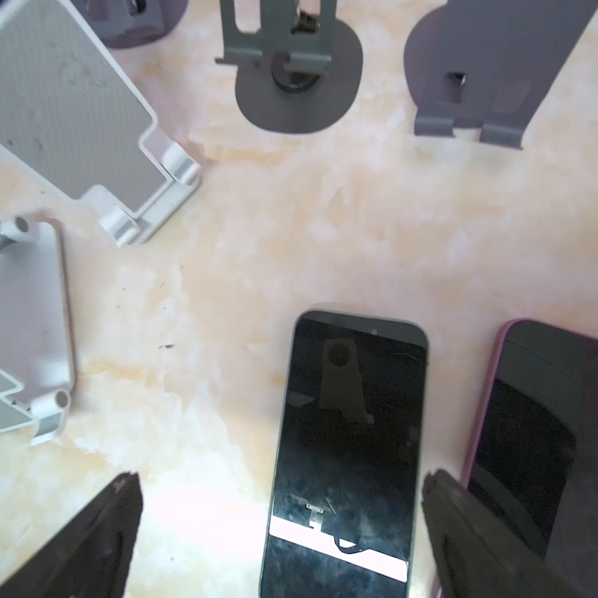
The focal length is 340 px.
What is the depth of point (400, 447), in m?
0.170
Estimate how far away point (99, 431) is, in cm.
20.1
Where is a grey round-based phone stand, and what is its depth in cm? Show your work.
Pixel: (304, 110)
Opposite edges: (243, 114), (362, 59)
Span in the image = √((362 - 243)² + (114 - 59)²) = 131 px
True span ≈ 8.3 cm
Distance = focal length × true span / span in the image = 340 × 8.3 / 131 = 21.5 cm
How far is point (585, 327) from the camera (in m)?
0.171
